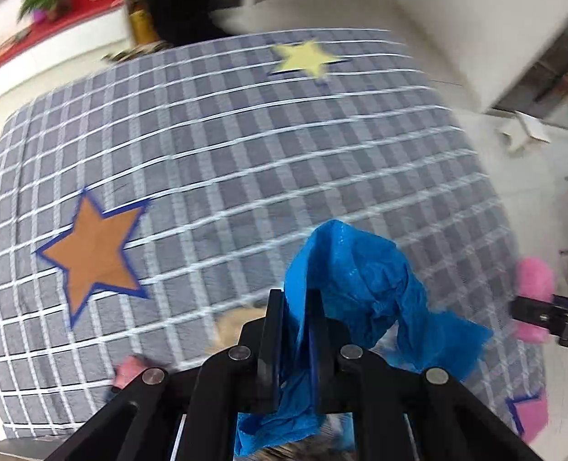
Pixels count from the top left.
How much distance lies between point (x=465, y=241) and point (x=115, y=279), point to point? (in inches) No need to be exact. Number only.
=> 15
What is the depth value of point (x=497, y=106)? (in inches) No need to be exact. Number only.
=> 47
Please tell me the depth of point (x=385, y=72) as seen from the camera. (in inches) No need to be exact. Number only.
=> 14
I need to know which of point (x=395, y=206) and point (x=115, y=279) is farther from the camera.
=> point (x=395, y=206)
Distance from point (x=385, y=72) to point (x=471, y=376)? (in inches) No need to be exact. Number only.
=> 17
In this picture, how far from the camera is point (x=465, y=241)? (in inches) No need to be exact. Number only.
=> 11
